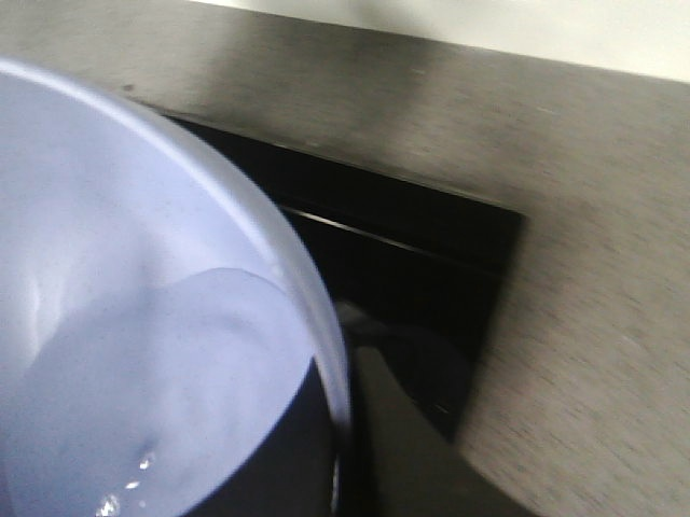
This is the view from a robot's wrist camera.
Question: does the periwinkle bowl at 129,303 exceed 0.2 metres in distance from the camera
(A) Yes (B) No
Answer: (B)

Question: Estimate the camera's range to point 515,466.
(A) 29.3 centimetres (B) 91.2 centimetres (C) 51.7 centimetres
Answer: (A)

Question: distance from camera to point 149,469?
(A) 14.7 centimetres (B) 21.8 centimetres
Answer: (A)

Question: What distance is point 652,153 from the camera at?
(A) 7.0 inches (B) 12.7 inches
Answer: (B)

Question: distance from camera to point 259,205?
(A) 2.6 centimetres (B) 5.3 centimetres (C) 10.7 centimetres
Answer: (C)

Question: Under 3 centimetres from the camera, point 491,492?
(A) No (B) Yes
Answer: (A)

